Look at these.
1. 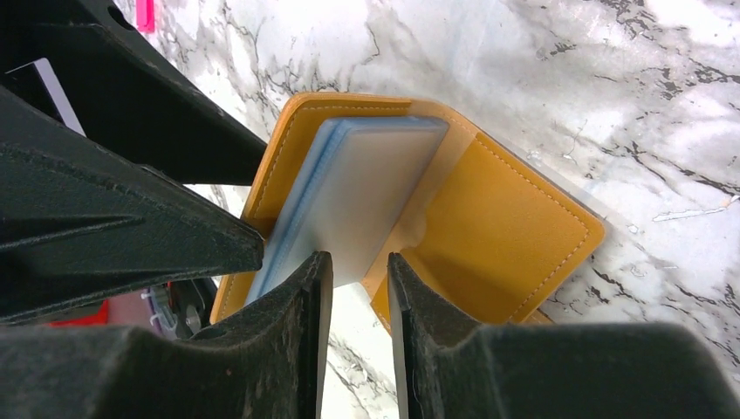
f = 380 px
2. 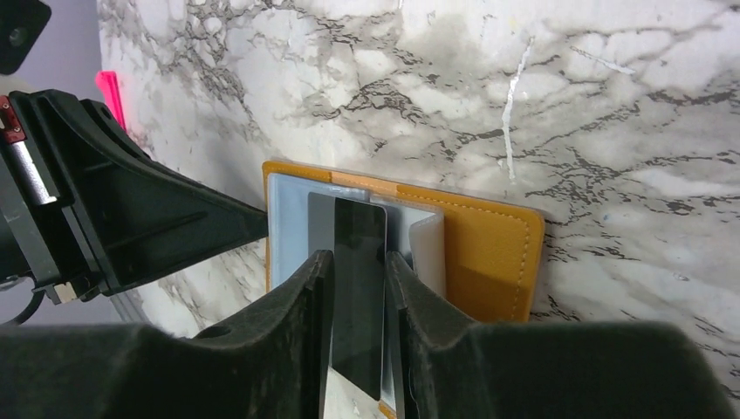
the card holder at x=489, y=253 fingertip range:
49 millimeters
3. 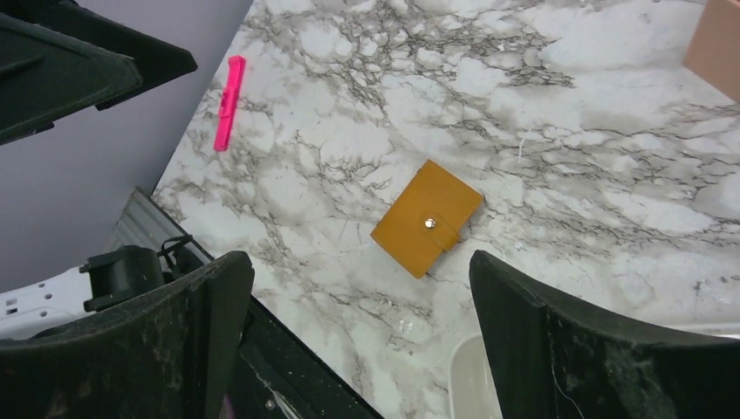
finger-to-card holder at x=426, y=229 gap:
239 millimeters
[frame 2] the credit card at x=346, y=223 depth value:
162 millimeters
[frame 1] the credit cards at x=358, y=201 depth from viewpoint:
146 millimeters
